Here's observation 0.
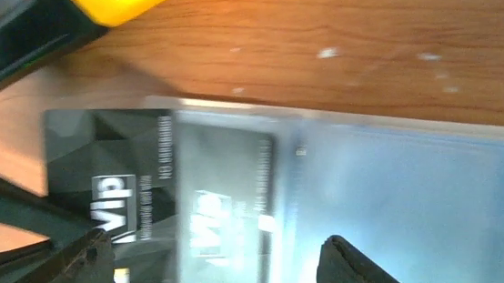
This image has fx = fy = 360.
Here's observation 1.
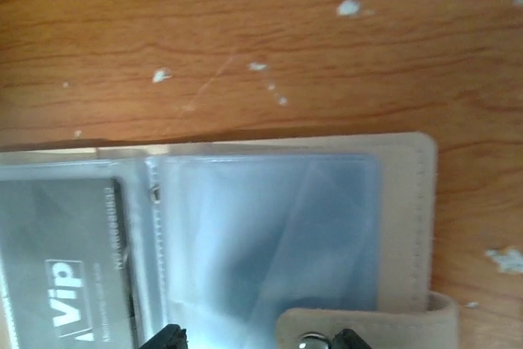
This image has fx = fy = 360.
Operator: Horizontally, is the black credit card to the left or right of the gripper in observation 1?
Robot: left
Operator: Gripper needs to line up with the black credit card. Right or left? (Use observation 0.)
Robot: left
